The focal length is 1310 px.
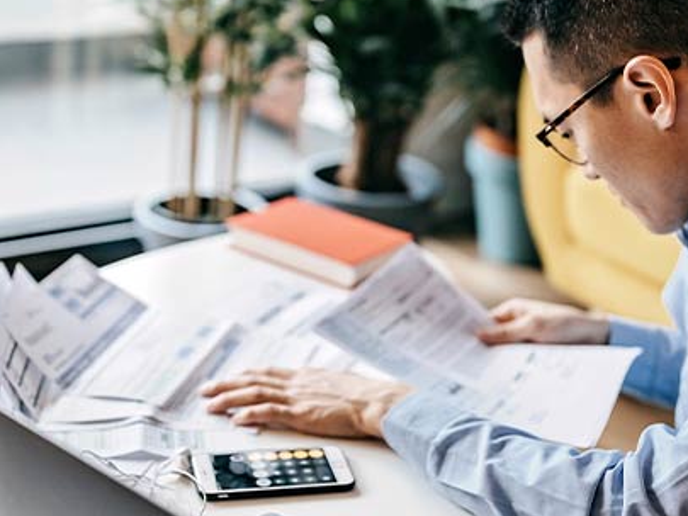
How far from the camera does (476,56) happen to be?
2.92m

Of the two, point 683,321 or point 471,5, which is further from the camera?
point 471,5

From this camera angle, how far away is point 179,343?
58.1 inches

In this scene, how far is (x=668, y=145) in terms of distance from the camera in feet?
3.91

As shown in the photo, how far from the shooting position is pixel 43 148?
3.17 m

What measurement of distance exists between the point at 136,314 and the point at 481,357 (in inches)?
16.0

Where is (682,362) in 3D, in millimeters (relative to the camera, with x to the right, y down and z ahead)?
(386, 119, 1484)

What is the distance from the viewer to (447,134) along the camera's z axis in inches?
133

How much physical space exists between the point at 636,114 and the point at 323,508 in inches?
17.9

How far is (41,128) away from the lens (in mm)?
3152

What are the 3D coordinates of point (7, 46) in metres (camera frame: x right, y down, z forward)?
(-0.76, -0.48, 2.97)

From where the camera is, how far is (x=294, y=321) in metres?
1.59

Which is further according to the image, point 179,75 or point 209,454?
point 179,75

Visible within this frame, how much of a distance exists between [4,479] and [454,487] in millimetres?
455

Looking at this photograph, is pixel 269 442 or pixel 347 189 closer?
pixel 269 442

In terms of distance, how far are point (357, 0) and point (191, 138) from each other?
456mm

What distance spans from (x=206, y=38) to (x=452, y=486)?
1638 millimetres

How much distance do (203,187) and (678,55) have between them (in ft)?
7.24

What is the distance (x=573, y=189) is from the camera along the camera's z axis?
2636 millimetres

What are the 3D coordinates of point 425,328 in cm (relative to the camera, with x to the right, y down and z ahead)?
(10, 8, 155)

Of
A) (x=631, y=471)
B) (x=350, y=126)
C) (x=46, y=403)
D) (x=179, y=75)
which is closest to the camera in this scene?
(x=631, y=471)

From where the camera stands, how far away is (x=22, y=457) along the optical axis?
2.72 ft

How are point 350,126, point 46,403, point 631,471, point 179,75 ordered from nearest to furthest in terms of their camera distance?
point 631,471
point 46,403
point 179,75
point 350,126
